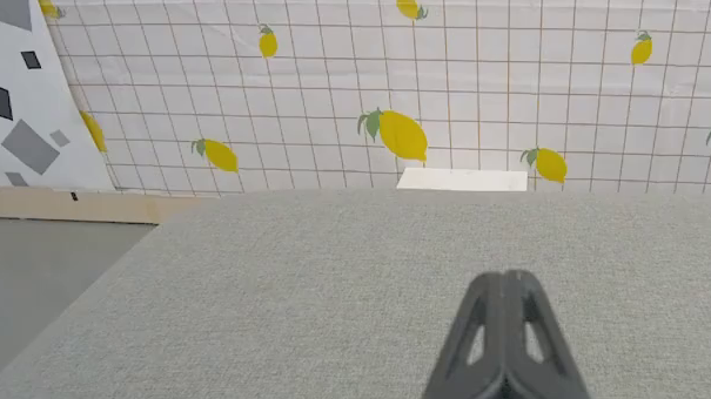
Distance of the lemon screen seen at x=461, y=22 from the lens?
I'd estimate 88 cm.
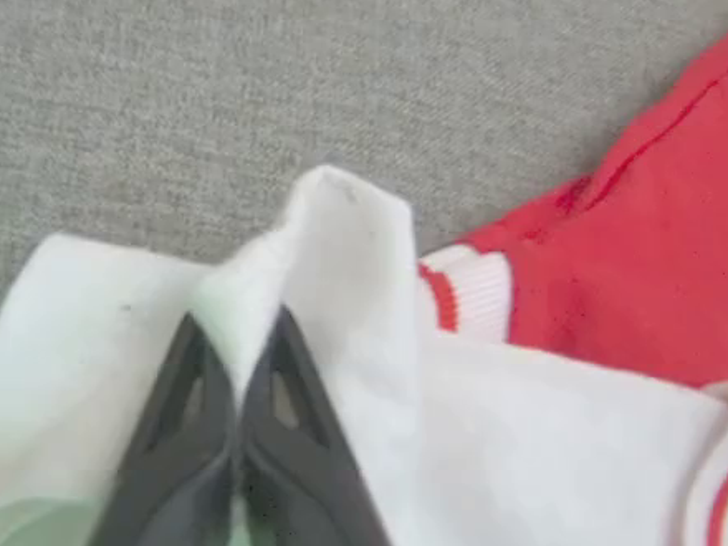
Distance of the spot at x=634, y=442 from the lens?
I'd estimate 13 cm.
